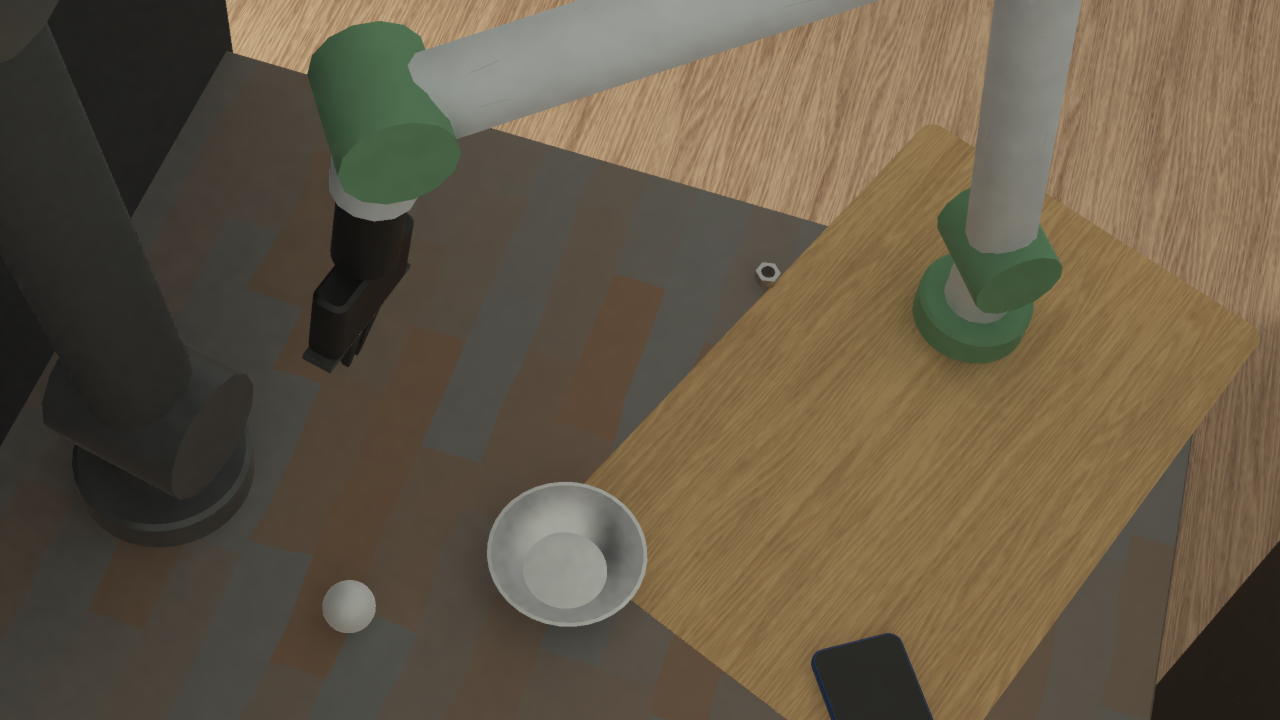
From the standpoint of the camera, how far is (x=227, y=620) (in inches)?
54.72

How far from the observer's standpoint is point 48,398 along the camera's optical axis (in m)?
1.328

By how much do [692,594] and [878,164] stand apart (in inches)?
52.30

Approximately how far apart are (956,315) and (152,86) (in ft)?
2.315

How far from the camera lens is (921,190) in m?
1.674

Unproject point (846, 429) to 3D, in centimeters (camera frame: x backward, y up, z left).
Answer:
(-153.0, -5.8, -17.2)

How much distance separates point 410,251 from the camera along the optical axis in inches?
62.48

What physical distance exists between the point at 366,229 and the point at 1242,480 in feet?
5.197

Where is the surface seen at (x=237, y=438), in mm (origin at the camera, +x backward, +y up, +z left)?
(-1399, -60, 307)

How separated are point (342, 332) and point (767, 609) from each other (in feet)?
1.374

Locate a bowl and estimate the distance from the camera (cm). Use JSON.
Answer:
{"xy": [567, 554], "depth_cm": 144.0}

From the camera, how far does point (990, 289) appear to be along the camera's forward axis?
1482 millimetres

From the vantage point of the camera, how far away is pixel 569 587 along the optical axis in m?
1.425

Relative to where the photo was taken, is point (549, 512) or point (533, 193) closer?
point (549, 512)

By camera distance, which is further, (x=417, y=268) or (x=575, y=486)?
(x=417, y=268)

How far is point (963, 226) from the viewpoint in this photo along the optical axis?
1.495 m

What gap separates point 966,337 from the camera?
5.081 feet

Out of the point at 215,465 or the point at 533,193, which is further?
the point at 533,193
